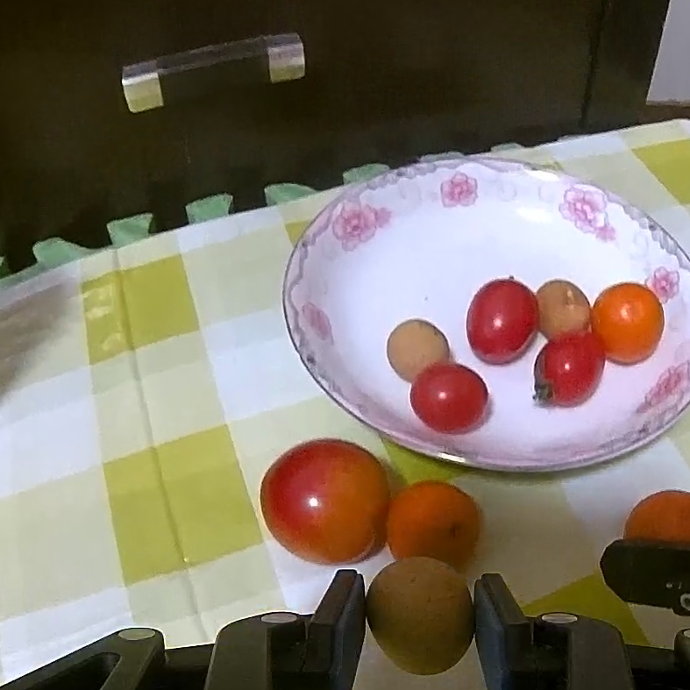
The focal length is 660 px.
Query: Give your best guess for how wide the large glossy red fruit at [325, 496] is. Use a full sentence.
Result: The breadth of the large glossy red fruit at [325, 496] is about 1.7in.
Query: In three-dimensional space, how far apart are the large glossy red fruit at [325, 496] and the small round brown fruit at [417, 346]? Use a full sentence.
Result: A straight line from the large glossy red fruit at [325, 496] to the small round brown fruit at [417, 346] would be 3.0in long.
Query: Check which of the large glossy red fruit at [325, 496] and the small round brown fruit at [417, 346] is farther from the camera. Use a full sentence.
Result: Of the two, the large glossy red fruit at [325, 496] and the small round brown fruit at [417, 346], the farther is the small round brown fruit.
